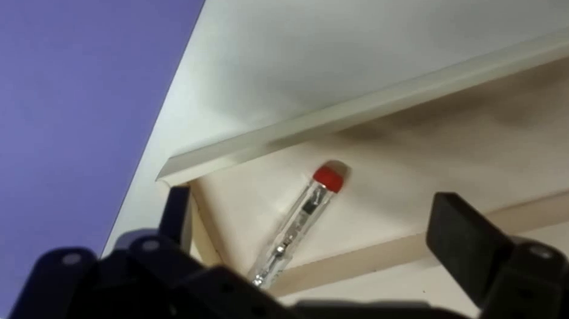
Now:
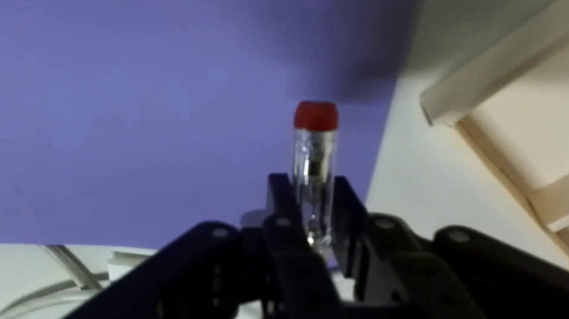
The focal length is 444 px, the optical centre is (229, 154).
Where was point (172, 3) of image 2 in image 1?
out of view
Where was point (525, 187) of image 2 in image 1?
hidden
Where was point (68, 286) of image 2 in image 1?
out of view
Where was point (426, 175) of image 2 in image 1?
hidden
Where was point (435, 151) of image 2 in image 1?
hidden
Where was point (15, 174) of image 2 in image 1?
out of view
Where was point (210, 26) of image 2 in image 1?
out of view
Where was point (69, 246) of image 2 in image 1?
out of view
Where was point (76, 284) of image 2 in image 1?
out of view
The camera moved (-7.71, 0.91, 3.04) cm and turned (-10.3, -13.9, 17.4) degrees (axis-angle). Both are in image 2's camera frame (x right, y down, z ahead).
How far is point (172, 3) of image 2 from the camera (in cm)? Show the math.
Same point in image 1: out of view, so can't triangulate
Depth ≈ 20.7 cm
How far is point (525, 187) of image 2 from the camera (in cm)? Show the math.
Same point in image 1: hidden, so can't triangulate
Depth ≈ 24.2 cm
